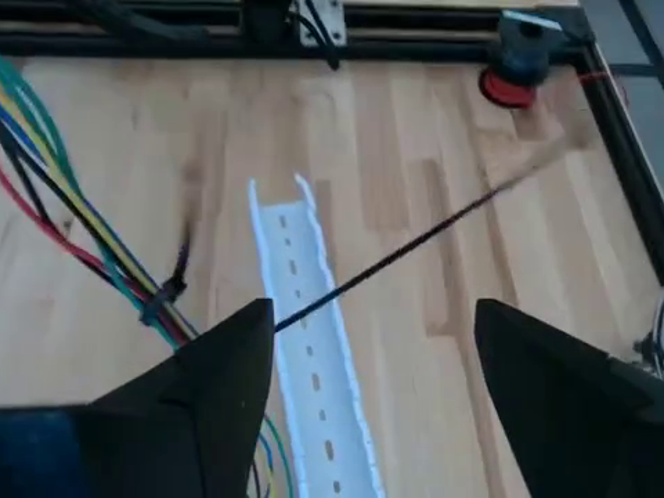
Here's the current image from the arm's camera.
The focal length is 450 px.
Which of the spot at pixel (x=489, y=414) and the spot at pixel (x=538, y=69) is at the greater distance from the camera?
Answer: the spot at pixel (x=538, y=69)
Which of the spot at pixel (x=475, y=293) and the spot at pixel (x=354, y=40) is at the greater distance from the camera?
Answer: the spot at pixel (x=354, y=40)
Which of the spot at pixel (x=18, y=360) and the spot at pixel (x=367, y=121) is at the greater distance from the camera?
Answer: the spot at pixel (x=367, y=121)
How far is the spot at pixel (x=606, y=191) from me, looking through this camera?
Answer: 42.9 cm
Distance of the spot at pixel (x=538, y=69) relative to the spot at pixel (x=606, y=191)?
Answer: 14.0 cm
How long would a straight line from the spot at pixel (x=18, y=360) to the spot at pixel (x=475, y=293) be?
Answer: 36.6 cm
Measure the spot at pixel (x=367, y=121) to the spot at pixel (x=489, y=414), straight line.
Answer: 29.5 cm
